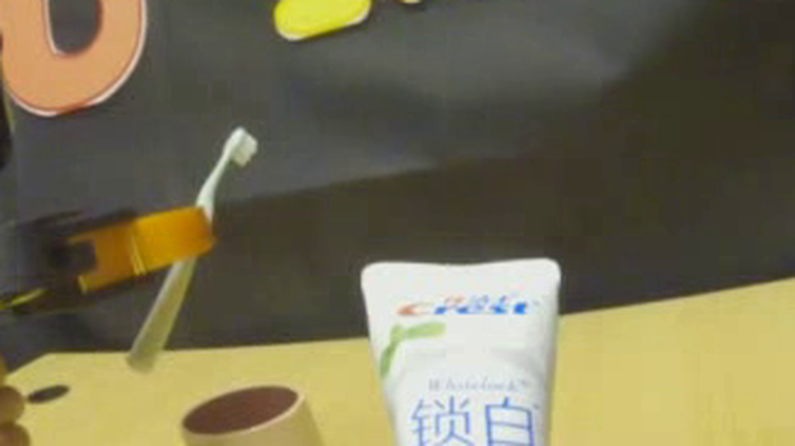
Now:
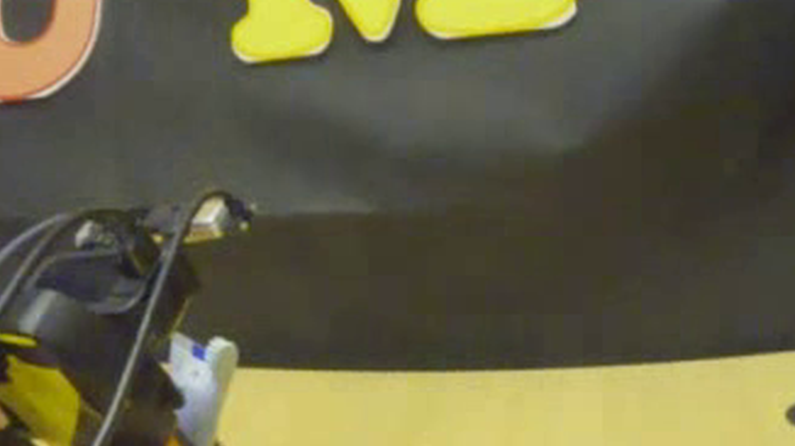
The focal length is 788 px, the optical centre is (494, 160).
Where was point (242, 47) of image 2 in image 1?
[286, 26]
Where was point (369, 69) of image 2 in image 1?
[411, 30]
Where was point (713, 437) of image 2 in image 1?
[794, 349]
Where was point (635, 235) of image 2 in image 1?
[695, 161]
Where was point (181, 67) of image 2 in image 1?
[230, 54]
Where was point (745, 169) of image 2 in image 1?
[792, 83]
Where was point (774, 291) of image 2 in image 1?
out of view
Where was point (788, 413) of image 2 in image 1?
out of view
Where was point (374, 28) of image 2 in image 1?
out of view
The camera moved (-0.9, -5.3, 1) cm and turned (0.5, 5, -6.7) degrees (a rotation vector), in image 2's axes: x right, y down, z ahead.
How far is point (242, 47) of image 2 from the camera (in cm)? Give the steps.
In image 1: (286, 26)
Lens distortion: too large to triangulate
Depth ~ 80.0 cm
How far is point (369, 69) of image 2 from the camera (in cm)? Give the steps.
In image 1: (411, 30)
Lens distortion: too large to triangulate
Depth ~ 76.5 cm
